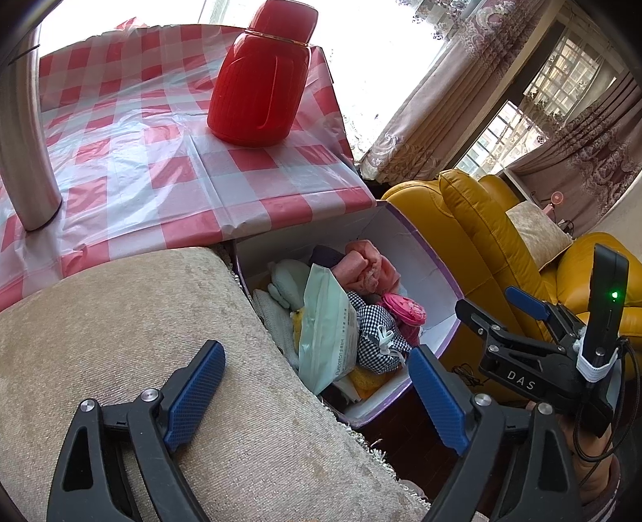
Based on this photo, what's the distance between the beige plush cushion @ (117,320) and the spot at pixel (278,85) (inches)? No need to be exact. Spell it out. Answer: Eleven inches
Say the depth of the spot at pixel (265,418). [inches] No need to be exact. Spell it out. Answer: Four inches
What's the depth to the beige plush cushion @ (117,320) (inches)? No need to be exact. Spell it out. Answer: Four inches
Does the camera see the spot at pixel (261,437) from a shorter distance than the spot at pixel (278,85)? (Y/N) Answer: Y
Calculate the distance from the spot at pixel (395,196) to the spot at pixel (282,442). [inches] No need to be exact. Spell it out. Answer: Thirty inches
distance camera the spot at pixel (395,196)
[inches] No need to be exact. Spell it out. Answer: Twenty-nine inches
